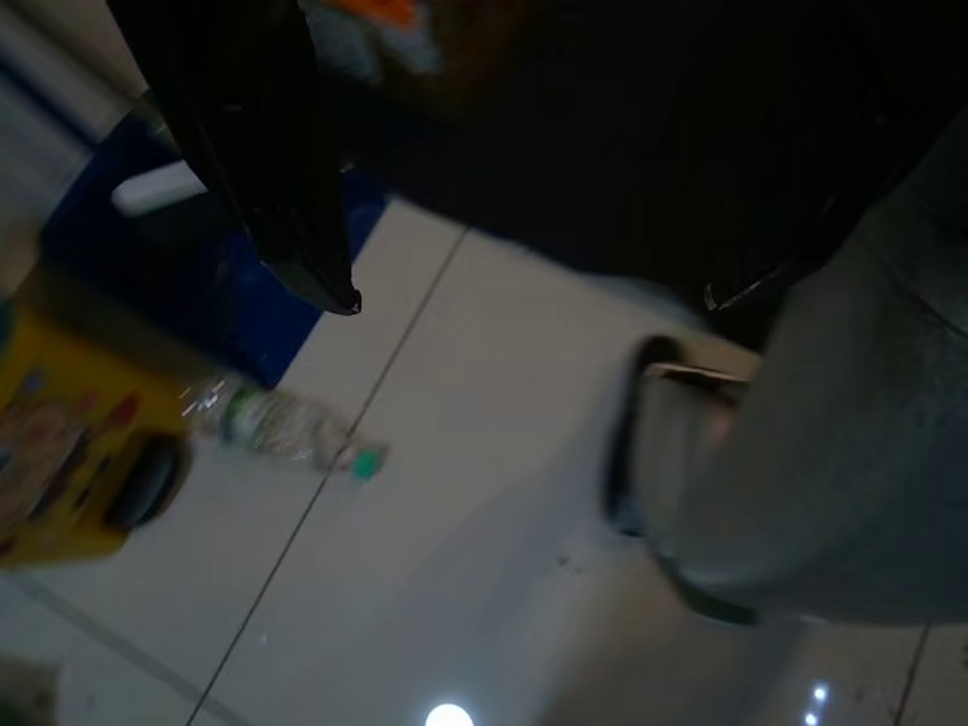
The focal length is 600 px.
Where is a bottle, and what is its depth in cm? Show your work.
Position in the image: (280, 424)
Opposite edges: (184, 399), (384, 453)
Size in pixels = sqrt((384 - 184)^2 + (453 - 399)^2) = 207 px
True size: about 22.1 cm
Depth = focal length * true size / size in pixels = 600 * 22.1 / 207 = 64.1 cm
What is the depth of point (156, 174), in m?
0.610
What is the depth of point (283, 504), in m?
0.604
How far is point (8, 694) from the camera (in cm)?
57.2
